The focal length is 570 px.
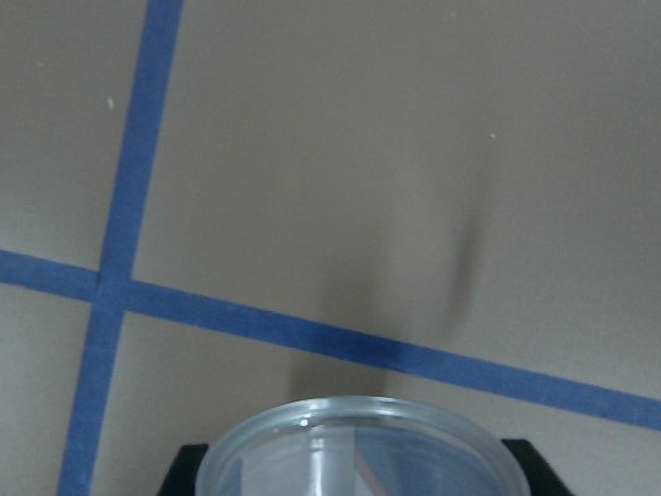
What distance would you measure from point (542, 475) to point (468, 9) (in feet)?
0.441

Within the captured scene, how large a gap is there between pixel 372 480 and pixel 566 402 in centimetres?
7.5

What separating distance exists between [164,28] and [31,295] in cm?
9.2

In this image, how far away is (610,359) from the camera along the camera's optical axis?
0.191 m

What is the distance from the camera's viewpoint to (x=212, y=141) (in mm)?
175

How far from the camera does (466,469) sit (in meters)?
0.155

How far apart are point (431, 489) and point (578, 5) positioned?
152mm

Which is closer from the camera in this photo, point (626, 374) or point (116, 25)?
point (116, 25)

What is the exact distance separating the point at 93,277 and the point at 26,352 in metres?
0.032

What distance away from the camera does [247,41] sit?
0.173 m

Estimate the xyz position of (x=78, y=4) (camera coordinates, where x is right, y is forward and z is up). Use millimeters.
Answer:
(-75, 168, 73)

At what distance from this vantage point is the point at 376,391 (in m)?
0.185

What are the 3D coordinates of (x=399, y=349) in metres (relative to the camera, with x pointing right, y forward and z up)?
(0.022, 0.185, -0.033)

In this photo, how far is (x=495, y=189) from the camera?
183 mm

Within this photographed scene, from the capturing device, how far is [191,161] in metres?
0.175

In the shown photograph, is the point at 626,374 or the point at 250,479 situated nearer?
the point at 250,479

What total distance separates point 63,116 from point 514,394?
168 millimetres

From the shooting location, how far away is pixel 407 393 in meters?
0.186

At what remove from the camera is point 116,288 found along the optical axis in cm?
17.6

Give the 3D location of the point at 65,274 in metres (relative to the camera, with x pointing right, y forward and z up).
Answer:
(-0.083, 0.174, -0.008)
